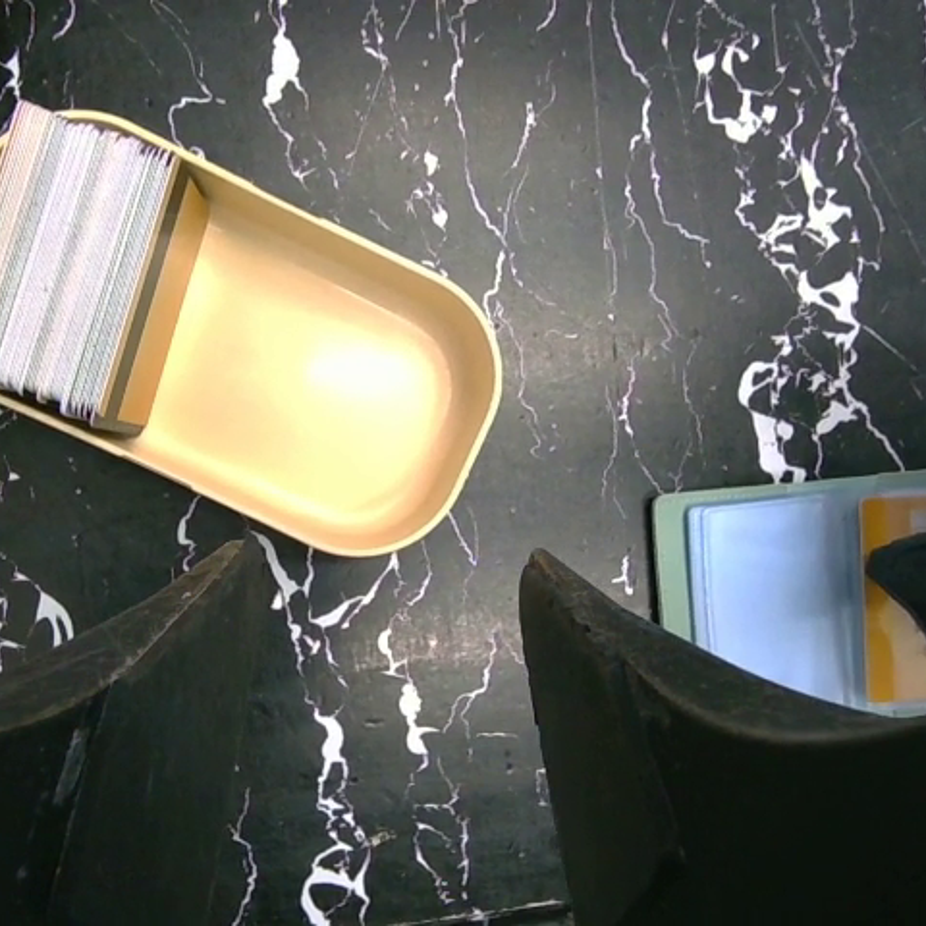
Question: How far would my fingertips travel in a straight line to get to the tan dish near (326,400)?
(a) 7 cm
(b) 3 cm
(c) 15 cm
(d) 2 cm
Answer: (c)

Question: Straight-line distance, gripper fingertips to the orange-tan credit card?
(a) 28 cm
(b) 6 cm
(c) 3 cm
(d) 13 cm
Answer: (a)

